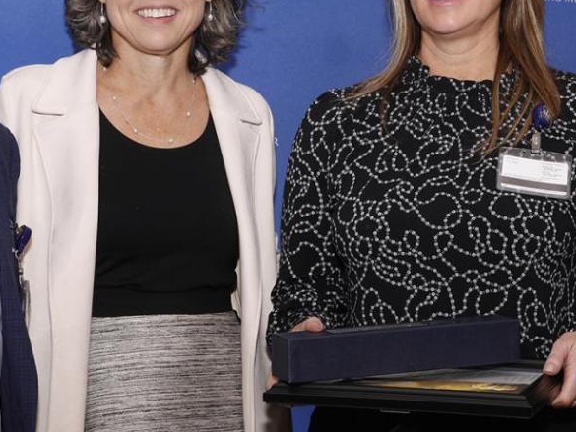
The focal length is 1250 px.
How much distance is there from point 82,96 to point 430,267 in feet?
2.35

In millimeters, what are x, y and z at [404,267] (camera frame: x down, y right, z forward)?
(92, 209, 2239)

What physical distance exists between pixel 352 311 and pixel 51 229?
570 mm

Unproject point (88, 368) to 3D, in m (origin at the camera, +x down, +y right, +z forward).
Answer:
(0.28, -0.36, 2.26)

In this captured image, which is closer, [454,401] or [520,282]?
[454,401]

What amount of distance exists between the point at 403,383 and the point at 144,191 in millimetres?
645

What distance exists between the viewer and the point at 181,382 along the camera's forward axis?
230 centimetres

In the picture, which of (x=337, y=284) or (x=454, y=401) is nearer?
(x=454, y=401)

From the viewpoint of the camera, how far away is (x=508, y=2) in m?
2.45

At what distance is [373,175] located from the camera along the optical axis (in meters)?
2.31

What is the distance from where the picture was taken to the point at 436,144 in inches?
90.9

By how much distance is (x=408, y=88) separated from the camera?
2.41 m

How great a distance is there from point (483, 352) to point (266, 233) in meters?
0.60

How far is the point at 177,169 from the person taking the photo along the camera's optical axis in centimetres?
234

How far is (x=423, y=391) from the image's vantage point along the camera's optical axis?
1879 mm

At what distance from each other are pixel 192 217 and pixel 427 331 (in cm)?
55

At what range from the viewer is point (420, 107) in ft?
7.76

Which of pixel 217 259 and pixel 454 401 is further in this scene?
pixel 217 259

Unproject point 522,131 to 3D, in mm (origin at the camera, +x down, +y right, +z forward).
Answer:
(-156, 432, 2304)

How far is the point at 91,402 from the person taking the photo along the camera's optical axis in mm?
2282

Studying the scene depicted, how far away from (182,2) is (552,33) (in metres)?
1.43
